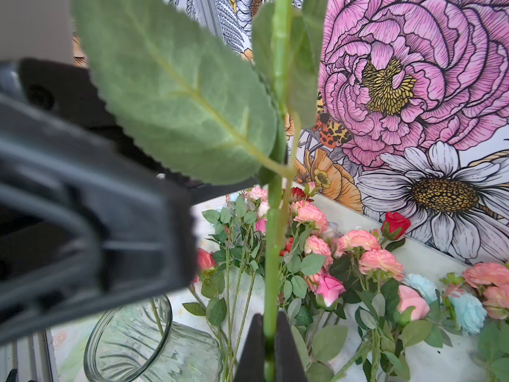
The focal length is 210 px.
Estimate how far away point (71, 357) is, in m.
0.439
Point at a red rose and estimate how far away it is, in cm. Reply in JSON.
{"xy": [397, 223], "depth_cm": 48.8}
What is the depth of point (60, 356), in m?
0.444
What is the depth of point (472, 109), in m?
0.327
